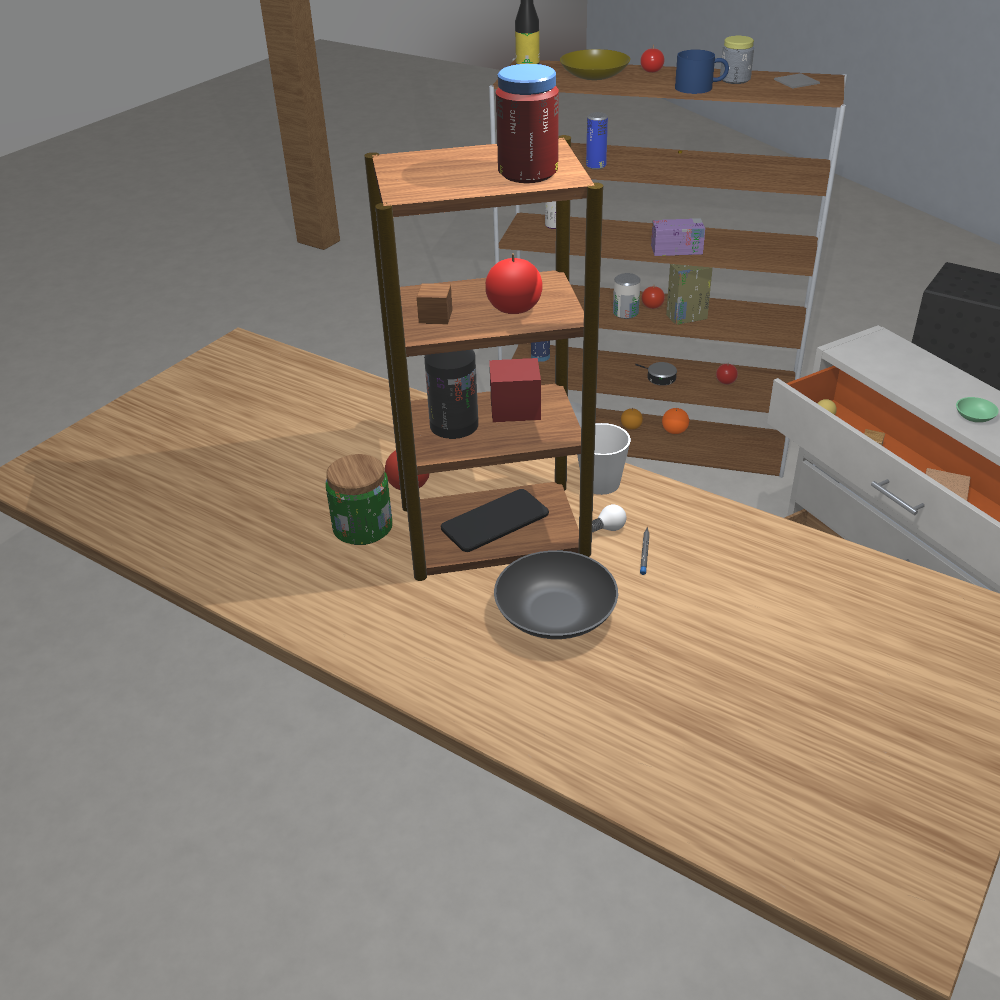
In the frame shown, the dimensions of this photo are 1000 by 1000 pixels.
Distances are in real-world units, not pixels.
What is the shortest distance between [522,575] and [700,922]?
1.000m

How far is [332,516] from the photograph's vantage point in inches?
59.89

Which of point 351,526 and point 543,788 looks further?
point 351,526

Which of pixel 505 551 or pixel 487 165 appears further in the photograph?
pixel 505 551

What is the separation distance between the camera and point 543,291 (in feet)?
4.458

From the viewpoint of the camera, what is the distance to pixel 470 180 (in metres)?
1.199

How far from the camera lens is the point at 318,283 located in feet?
13.927

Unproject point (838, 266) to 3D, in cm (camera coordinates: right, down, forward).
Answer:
(134.3, -92.6, 423.4)

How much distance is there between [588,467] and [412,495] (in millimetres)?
234

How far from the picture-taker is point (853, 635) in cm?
136.8

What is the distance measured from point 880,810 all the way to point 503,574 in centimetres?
54.2

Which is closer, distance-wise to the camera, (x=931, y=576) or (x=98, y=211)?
(x=931, y=576)

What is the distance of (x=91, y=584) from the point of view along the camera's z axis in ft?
9.419

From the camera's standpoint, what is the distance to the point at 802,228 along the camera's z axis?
14.843 feet

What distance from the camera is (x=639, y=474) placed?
1.651m

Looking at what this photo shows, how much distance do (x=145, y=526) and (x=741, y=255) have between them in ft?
6.126

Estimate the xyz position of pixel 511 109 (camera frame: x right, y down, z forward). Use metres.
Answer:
(0.012, -0.416, 1.137)
